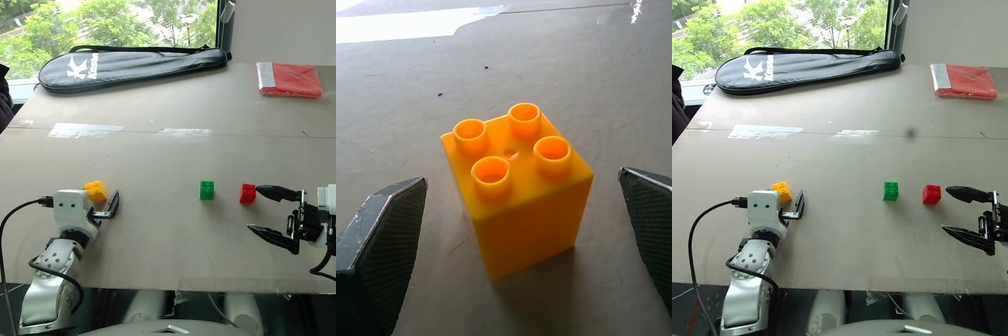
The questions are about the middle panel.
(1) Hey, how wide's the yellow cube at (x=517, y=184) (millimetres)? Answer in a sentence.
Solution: It measures about 35 millimeters.
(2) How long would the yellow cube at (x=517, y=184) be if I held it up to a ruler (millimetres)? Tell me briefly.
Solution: Roughly 50 millimeters at its longest.
